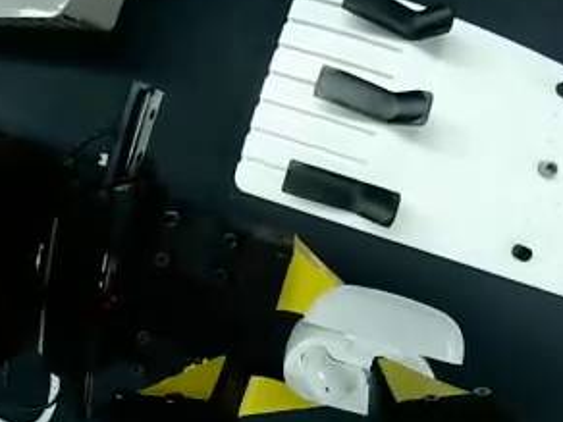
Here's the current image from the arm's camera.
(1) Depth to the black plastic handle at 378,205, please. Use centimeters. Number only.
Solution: 23.1
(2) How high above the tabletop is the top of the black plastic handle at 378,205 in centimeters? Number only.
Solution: 4.4
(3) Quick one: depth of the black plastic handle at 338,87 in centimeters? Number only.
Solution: 23.3
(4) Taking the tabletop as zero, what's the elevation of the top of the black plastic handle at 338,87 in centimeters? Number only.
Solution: 4.6
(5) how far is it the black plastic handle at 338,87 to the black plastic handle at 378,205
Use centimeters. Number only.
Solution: 7.3
